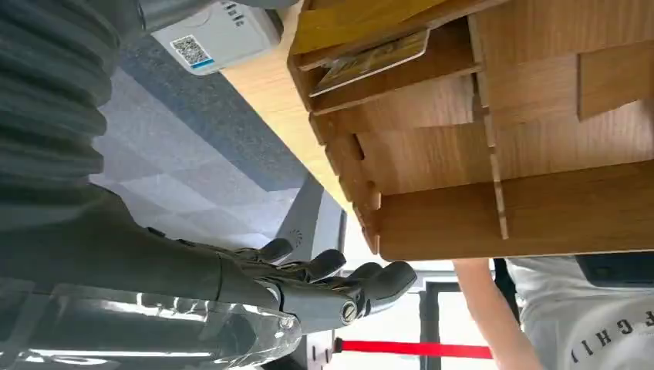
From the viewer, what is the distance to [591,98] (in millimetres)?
190

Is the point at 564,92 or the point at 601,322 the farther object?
the point at 601,322

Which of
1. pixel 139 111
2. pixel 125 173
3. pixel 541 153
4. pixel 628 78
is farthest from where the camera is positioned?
pixel 125 173

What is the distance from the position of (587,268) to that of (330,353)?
46.72 inches

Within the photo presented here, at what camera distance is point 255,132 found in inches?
66.00

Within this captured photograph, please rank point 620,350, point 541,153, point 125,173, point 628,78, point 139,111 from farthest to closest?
point 125,173 → point 139,111 → point 620,350 → point 541,153 → point 628,78

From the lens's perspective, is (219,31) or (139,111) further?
(139,111)

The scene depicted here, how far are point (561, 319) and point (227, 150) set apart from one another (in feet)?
5.342

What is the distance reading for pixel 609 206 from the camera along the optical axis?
0.215 metres

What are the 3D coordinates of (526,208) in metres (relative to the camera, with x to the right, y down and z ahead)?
(0.143, 0.015, 0.239)

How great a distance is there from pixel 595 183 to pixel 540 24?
12.4 cm

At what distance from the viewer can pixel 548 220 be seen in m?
0.228

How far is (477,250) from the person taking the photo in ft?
0.787

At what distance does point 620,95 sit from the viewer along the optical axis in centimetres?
18.8

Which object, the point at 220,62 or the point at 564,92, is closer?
the point at 564,92

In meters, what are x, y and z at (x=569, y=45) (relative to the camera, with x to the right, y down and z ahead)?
(0.126, -0.074, 0.172)

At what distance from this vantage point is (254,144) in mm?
1769

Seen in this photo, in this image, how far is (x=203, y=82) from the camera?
55.66 inches

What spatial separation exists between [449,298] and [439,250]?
3.587 m

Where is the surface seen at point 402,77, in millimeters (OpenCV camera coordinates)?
(43, -63, 190)

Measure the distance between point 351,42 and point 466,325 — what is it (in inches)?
144.24

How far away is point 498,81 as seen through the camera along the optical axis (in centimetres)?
20.0
